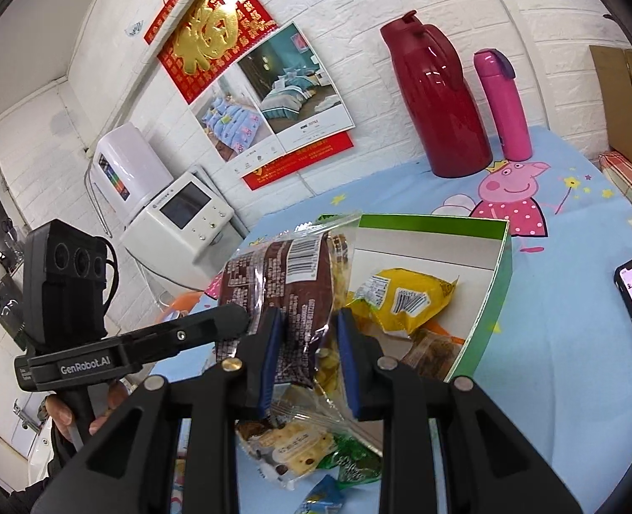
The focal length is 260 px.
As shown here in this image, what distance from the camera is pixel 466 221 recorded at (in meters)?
0.218

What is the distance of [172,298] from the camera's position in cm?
99.9

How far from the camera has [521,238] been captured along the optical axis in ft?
0.764

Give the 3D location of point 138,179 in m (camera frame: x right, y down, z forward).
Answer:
(-0.542, -0.233, 0.628)

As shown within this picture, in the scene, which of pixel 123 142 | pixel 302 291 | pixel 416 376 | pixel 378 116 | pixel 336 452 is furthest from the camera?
pixel 123 142

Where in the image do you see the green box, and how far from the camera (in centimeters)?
(487, 304), 14.9 centimeters

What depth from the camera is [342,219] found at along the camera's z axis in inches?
5.74

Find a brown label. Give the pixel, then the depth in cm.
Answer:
(284, 287), 13.0 cm

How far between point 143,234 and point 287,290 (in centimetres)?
81.3

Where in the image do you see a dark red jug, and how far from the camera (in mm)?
[440,98], 328 mm

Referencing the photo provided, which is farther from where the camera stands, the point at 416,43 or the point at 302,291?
the point at 416,43

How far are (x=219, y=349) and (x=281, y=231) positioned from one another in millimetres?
523

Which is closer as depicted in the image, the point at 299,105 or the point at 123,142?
the point at 299,105

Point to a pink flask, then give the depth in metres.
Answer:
(503, 103), 0.276 metres

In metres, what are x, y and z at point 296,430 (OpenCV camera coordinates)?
(-0.016, 0.157, 0.195)

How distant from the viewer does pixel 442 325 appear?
0.737ft

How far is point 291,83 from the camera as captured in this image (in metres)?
0.484

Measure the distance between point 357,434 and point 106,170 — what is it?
36.85 inches

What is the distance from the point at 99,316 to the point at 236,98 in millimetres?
601

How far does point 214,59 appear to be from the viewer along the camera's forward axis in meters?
0.479

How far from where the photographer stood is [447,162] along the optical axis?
0.398 metres

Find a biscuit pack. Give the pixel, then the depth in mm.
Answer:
[294,448], 176 mm
